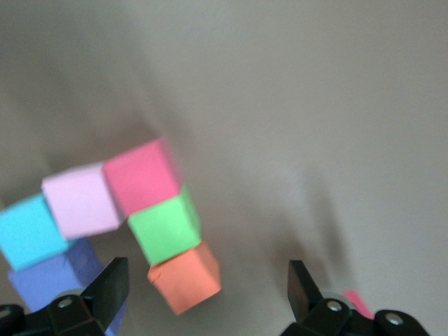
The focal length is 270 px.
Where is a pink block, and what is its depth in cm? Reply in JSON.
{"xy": [143, 178], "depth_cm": 27.3}
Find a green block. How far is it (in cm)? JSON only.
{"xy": [165, 229], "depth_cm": 28.6}
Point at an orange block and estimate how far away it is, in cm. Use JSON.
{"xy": [187, 279], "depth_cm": 30.0}
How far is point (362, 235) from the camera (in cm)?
37.4
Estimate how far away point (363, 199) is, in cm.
36.3
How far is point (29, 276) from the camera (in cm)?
28.3
